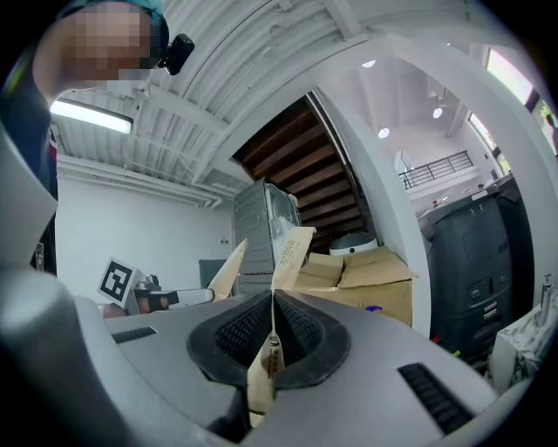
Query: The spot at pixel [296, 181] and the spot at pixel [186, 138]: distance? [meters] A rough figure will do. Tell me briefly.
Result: 1.7 meters
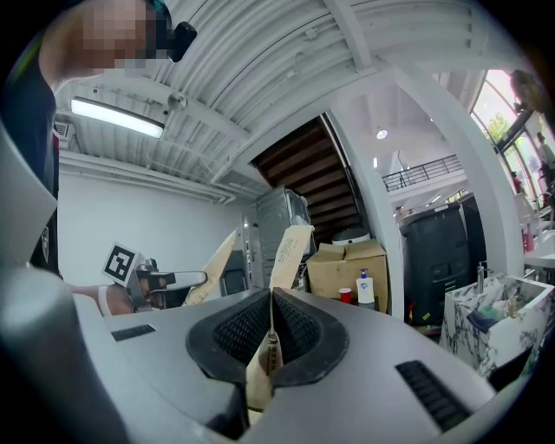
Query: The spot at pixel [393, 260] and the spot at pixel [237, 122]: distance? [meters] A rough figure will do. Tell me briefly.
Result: 2.2 meters
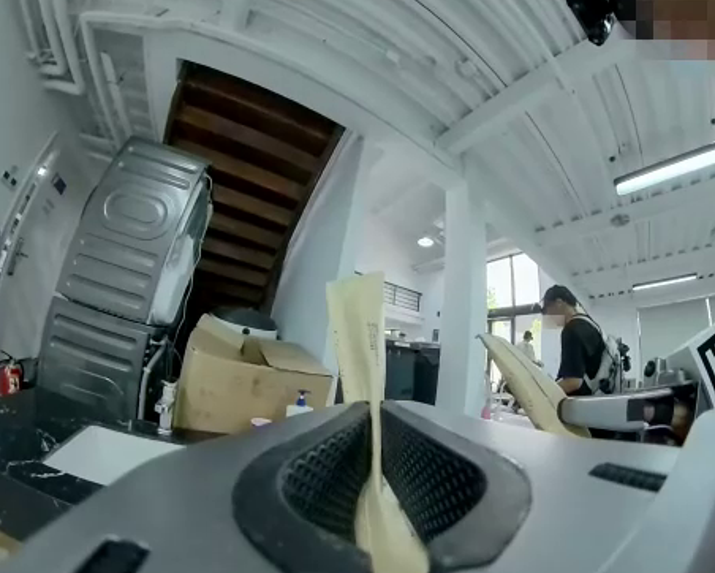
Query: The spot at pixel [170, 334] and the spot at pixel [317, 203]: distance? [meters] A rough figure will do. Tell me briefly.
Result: 1.6 meters
